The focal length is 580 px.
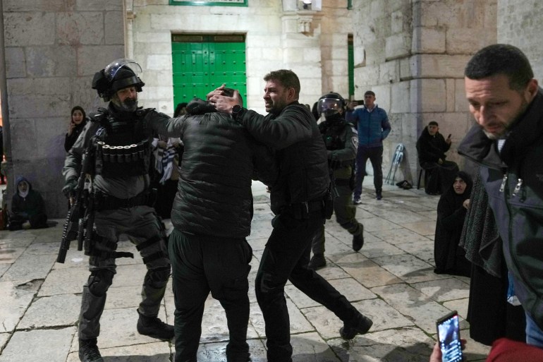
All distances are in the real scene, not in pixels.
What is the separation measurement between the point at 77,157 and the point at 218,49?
33.8ft

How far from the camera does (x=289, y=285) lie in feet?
17.2

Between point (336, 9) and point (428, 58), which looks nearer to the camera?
point (428, 58)

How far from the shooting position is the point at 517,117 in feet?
5.79

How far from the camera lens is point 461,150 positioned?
6.46 ft

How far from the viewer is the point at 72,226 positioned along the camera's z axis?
3.81m

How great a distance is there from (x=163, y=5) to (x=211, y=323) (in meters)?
10.4

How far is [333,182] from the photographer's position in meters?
4.49

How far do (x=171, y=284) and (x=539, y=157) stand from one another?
419 cm

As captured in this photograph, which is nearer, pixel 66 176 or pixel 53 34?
pixel 66 176

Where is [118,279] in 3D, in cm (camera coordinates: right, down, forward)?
(-146, 94, 555)

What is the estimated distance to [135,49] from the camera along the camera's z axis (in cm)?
1309

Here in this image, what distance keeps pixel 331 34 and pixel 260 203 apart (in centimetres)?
648

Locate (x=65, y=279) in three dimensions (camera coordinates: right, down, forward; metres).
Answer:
(-1.99, 0.94, 5.60)

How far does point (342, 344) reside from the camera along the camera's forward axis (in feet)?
13.0

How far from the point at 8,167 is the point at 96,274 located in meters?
5.17

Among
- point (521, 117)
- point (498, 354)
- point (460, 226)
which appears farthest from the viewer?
point (460, 226)

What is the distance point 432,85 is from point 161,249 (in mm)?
7831

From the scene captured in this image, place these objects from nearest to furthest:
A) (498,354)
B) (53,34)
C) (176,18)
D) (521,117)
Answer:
(498,354), (521,117), (53,34), (176,18)

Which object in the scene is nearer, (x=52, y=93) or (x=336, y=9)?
(x=52, y=93)

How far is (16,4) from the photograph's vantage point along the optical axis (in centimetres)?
768

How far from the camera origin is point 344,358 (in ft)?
12.3

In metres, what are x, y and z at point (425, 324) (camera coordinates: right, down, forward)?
(1.13, 1.05, 4.27)
